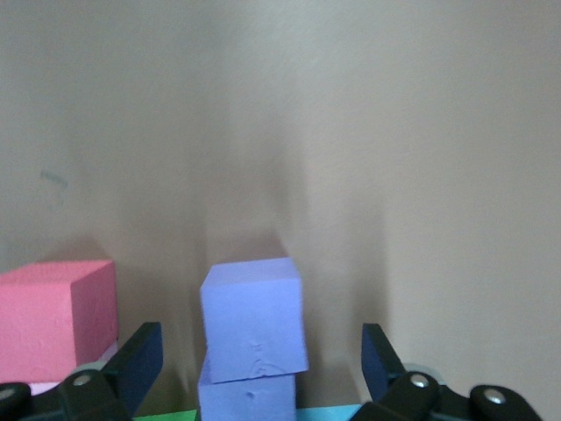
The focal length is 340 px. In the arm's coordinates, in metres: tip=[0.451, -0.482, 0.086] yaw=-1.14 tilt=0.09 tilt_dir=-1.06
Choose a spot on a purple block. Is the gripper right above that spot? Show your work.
Purple block: pixel (252, 298)
Going straight down, the gripper lands at: (260, 315)
Error right in the image ≈ -0.005 m
Error up in the image ≈ 0.010 m
Image right, in the arm's axes = (cos(yaw), sin(yaw)) = (cos(-1.14), sin(-1.14)) = (0.418, -0.909)
Image up, in the arm's axes = (-sin(yaw), cos(yaw)) = (0.909, 0.418)
Move = error right × image right + error up × image up = -0.005 × (0.418, -0.909) + 0.010 × (0.909, 0.418) = (0.007, 0.009) m
Target = tip + move = (0.451, -0.482) + (0.007, 0.009) = (0.458, -0.473) m
Distance to move = √(0.007² + 0.009²) = 0.011 m
Lined up (within 0.02 m)? 0.011 < 0.02, so yes
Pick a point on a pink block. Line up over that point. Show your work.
Pink block: pixel (57, 304)
Going straight down, the gripper lands at: (260, 315)
Error right in the image ≈ -0.116 m
Error up in the image ≈ 0.010 m
Image right, in the arm's axes = (cos(yaw), sin(yaw)) = (cos(-1.14), sin(-1.14)) = (0.418, -0.909)
Image up, in the arm's axes = (-sin(yaw), cos(yaw)) = (0.909, 0.418)
Move = error right × image right + error up × image up = -0.116 × (0.418, -0.909) + 0.010 × (0.909, 0.418) = (-0.039, 0.110) m
Target = tip + move = (0.451, -0.482) + (-0.039, 0.110) = (0.412, -0.372) m
Distance to move = √((-0.039)² + 0.110²) = 0.117 m
Already lined up (within 0.02 m)? 0.117 ≥ 0.02, so no
